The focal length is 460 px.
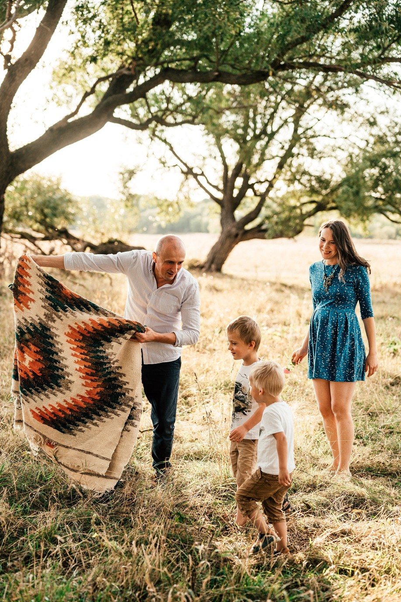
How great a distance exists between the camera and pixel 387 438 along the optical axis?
15.4ft

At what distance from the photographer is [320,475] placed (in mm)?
3916

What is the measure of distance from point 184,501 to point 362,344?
197 centimetres

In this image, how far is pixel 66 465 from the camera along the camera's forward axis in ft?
11.7

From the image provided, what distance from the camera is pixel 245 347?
124 inches

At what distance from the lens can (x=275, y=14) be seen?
7.33 meters

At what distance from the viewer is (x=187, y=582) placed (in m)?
2.61

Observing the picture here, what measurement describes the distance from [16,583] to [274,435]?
166cm

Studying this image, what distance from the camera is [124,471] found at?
389cm

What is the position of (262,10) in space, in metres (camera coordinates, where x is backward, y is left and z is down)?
(-7.77, -1.03, -4.86)

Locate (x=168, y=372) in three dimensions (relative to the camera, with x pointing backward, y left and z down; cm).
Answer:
(-363, 25, 56)

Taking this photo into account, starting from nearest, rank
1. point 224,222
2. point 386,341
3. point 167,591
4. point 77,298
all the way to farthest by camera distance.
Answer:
point 167,591 → point 77,298 → point 386,341 → point 224,222

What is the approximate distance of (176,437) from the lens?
15.2 ft

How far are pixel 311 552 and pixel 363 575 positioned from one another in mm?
343

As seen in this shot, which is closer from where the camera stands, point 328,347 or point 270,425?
point 270,425

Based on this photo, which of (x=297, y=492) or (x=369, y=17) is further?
(x=369, y=17)

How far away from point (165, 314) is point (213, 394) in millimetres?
2277

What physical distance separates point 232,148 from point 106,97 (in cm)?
906

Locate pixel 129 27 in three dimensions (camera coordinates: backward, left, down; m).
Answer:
(-8.23, 1.25, -4.86)

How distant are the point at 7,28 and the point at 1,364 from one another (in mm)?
5106

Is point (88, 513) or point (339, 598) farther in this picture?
point (88, 513)

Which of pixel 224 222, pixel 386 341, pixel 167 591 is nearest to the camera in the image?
pixel 167 591

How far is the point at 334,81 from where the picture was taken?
11040 millimetres
